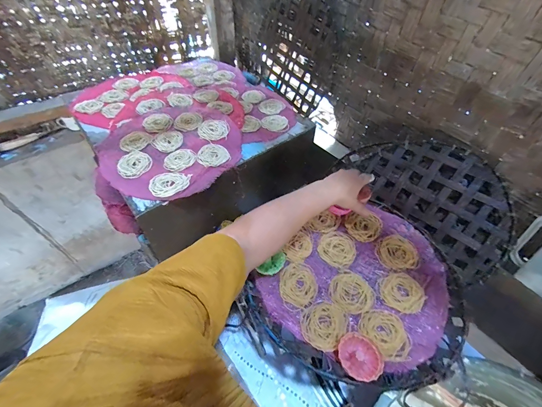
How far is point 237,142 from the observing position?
680 millimetres

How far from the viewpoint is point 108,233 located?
1306 mm

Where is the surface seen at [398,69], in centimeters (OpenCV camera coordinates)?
(32.2, -33.8, 66.8)

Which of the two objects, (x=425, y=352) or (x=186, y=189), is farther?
(x=186, y=189)

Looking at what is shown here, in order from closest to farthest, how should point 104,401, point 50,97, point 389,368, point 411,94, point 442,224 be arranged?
1. point 104,401
2. point 389,368
3. point 442,224
4. point 411,94
5. point 50,97

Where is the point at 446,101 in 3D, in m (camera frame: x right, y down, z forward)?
(0.400, -0.235, 0.609)

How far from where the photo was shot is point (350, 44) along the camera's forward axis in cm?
75.1

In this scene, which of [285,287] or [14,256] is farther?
[14,256]

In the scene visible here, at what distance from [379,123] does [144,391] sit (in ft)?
2.70

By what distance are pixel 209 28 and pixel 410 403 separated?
1.38 meters

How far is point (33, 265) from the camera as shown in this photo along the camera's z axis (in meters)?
1.17

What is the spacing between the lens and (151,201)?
1.806 ft

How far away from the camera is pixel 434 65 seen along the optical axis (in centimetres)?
59.6

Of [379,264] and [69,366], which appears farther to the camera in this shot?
[379,264]

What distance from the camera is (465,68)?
551mm

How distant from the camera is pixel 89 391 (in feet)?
0.54

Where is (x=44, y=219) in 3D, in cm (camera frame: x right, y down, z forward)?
(-93.1, 6.2, 108.2)

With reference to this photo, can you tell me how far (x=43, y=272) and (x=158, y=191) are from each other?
1.09m

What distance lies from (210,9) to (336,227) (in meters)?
1.03

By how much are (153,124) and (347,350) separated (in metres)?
0.67

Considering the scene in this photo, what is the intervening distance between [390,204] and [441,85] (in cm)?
28.9

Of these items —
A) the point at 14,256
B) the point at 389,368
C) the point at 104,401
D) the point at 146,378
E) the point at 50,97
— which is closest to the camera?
the point at 104,401

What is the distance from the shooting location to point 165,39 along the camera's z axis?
1061 mm
